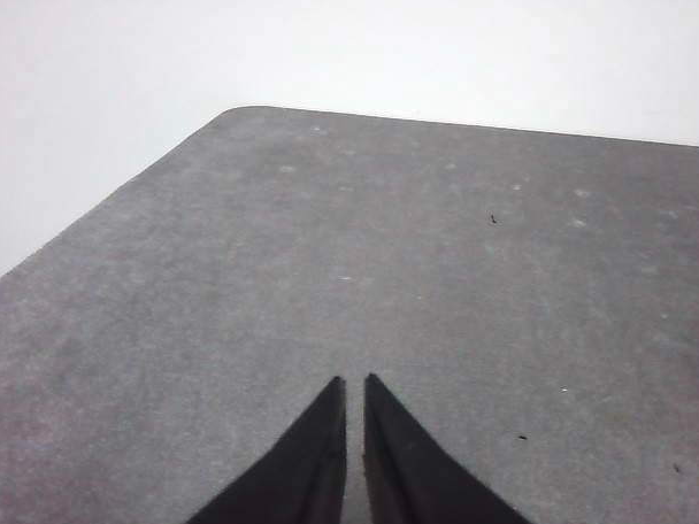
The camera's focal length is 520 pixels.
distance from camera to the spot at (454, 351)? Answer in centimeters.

Depth: 31.7 centimeters.

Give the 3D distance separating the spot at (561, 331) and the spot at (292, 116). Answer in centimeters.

Somewhere around 49.0 centimeters.

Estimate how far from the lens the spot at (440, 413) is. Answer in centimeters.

It's about 27.5 centimeters away.

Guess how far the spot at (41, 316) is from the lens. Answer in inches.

Maybe 12.9 inches.

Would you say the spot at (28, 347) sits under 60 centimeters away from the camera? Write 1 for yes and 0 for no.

1

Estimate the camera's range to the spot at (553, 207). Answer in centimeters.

49.6 centimeters.

